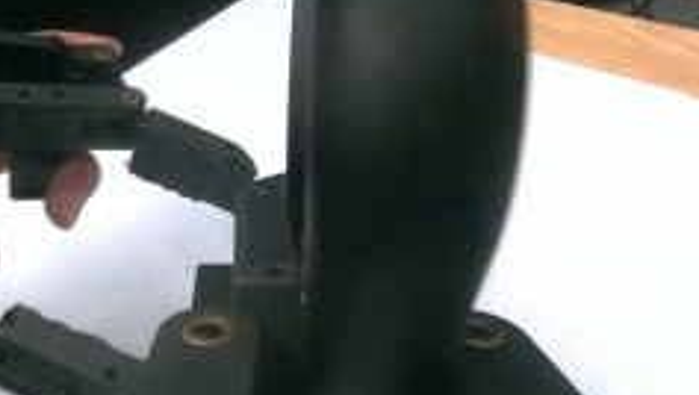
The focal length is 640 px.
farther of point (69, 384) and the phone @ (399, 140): point (69, 384)
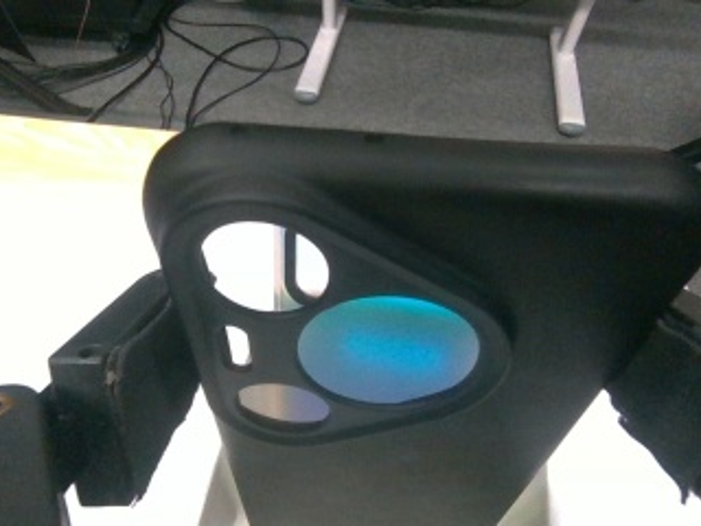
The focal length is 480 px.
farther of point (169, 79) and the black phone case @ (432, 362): point (169, 79)
